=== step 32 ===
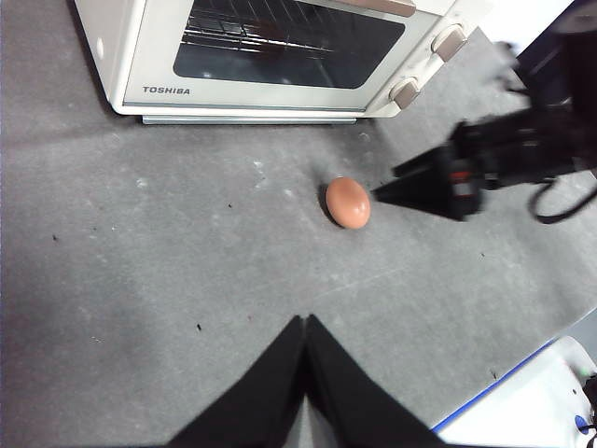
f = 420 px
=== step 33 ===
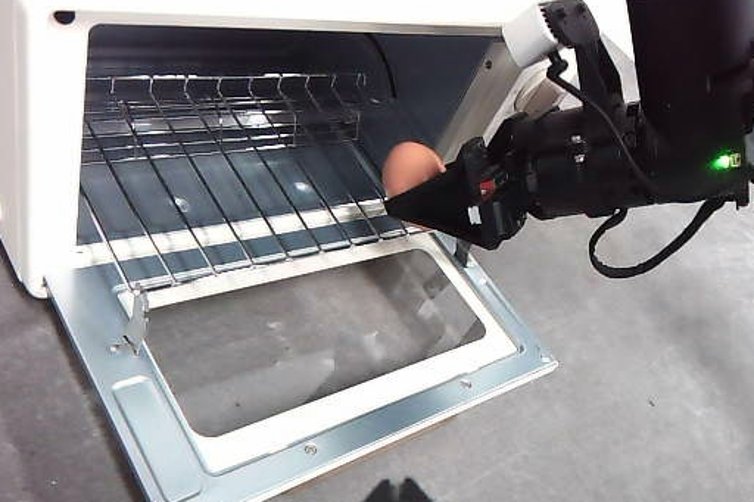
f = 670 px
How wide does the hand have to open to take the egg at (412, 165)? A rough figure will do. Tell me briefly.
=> Maybe 41 mm.
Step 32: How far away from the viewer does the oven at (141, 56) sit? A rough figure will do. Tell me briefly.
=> It's about 325 mm away.
